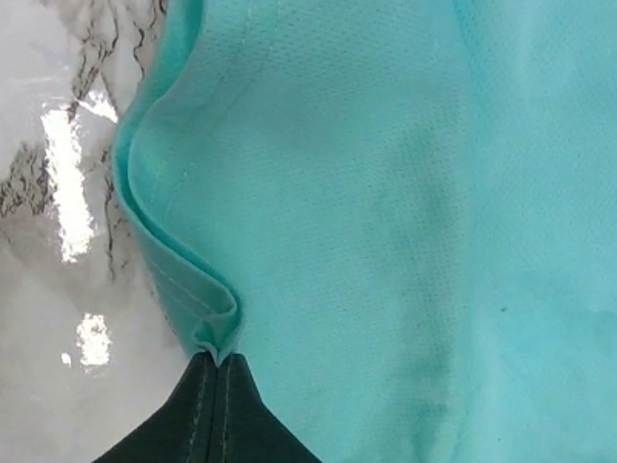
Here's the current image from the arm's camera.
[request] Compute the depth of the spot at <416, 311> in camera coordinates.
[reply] 17.6 cm
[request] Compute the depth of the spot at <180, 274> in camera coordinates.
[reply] 16.2 cm
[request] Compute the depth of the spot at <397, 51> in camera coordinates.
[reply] 14.7 cm
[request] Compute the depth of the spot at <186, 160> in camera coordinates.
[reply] 15.5 cm
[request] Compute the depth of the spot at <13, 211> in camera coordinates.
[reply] 15.7 cm
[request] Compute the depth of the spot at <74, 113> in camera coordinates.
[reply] 15.2 cm
